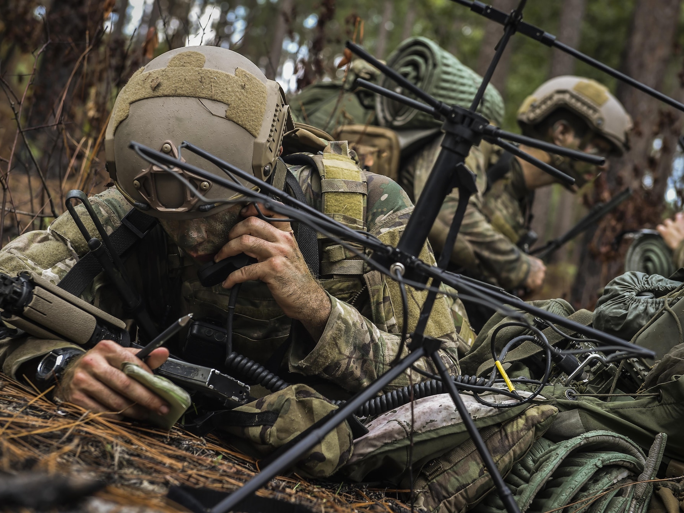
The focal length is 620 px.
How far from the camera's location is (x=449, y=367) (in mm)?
2407

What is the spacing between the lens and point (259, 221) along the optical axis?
85.1 inches

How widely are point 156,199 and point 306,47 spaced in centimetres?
401

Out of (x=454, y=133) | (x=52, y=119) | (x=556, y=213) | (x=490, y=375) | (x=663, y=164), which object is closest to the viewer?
(x=454, y=133)

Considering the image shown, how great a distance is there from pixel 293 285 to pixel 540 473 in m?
1.08

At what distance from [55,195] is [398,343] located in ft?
10.7

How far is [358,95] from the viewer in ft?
17.1

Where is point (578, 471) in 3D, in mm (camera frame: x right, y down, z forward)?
(837, 759, 2201)

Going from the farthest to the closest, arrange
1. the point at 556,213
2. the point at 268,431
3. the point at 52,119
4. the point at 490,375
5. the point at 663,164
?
the point at 556,213
the point at 663,164
the point at 52,119
the point at 490,375
the point at 268,431

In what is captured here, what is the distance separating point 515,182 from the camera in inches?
216

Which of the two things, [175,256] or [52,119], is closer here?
[175,256]

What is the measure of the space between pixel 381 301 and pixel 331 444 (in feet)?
2.23

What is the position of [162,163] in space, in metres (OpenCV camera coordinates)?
(-0.55, -0.29, 1.92)

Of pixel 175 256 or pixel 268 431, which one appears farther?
pixel 175 256

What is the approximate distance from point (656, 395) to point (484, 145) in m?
3.14

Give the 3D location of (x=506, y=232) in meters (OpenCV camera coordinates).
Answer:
(1.47, -0.21, 5.56)

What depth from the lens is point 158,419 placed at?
1.91 meters

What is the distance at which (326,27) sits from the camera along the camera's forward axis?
18.8 feet

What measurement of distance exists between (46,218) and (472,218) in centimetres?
300

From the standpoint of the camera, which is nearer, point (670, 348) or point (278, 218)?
point (278, 218)

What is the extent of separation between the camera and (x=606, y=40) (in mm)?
13771

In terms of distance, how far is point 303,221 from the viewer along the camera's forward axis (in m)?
1.53

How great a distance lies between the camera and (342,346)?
2203 mm
